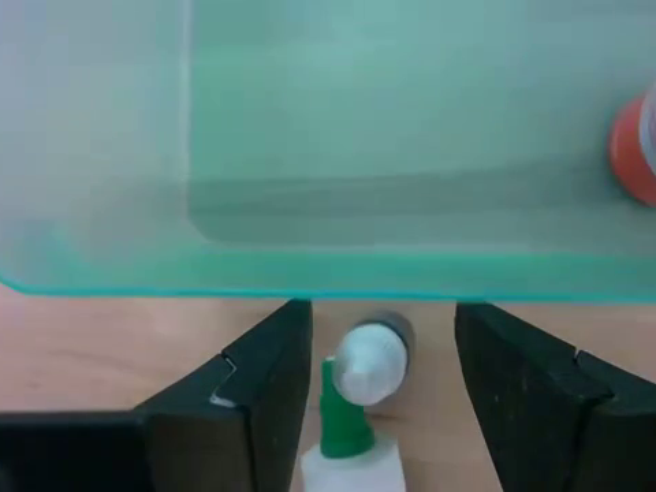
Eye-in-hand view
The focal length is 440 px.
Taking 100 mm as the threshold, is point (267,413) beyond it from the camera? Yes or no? no
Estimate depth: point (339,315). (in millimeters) The depth is 143 mm.
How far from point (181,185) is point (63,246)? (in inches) The distance is about 2.1 in.
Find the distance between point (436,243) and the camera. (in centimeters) The depth is 13.6 cm.
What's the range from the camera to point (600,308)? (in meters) Somewhere near 0.123 m.
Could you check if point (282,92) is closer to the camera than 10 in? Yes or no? yes
